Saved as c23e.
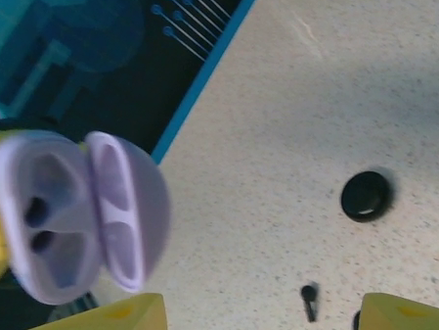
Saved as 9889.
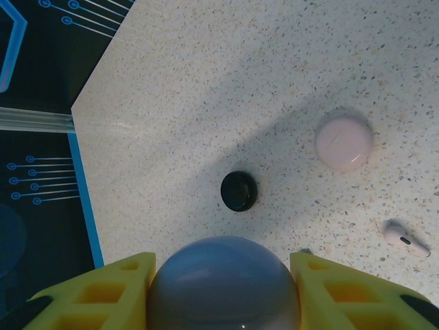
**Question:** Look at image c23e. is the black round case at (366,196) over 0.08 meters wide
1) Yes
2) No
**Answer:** 2)

